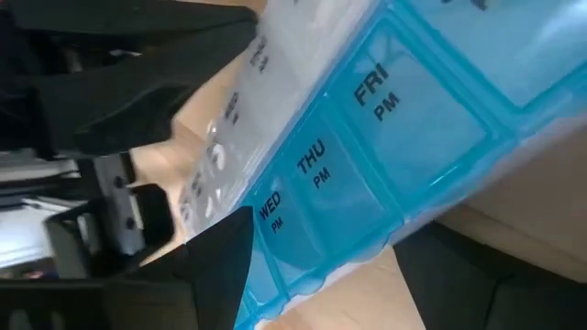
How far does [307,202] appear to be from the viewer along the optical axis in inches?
3.66

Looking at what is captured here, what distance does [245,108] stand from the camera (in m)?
0.12

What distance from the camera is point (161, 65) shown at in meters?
0.12

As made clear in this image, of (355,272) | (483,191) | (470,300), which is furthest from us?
(355,272)

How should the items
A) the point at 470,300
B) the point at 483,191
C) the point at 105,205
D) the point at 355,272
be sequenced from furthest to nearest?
the point at 105,205 → the point at 355,272 → the point at 483,191 → the point at 470,300

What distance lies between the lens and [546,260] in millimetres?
77

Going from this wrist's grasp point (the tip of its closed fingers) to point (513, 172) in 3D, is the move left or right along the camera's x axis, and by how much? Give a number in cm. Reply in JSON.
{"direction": "right", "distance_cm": 4.9}

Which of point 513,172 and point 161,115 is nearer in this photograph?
point 513,172

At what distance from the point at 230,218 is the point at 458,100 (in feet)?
0.23

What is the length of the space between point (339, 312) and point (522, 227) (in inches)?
3.23

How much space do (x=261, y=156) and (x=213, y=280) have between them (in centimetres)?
5.3

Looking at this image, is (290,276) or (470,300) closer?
(470,300)

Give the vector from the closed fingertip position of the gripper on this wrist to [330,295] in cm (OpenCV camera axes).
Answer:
(0.6, 4.0, 2.6)

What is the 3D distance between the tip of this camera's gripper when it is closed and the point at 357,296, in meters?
0.04

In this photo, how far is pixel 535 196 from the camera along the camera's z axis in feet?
0.26

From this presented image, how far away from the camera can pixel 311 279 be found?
92mm

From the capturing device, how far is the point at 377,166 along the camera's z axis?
3.01 inches

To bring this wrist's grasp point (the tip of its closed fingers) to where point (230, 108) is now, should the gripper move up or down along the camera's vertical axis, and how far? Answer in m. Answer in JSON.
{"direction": "up", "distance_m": 0.043}

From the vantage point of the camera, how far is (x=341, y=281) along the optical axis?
130 millimetres

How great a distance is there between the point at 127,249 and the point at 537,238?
0.560 feet

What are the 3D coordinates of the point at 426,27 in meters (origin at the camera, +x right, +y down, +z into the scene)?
(0.030, -0.032, 0.067)

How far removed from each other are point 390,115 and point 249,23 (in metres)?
0.08

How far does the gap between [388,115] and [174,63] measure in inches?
3.60

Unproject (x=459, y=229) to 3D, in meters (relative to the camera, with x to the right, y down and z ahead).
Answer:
(0.051, 0.020, 0.092)

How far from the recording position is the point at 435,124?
0.218 ft

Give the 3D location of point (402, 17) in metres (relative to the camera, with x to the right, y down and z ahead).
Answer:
(0.026, -0.036, 0.071)
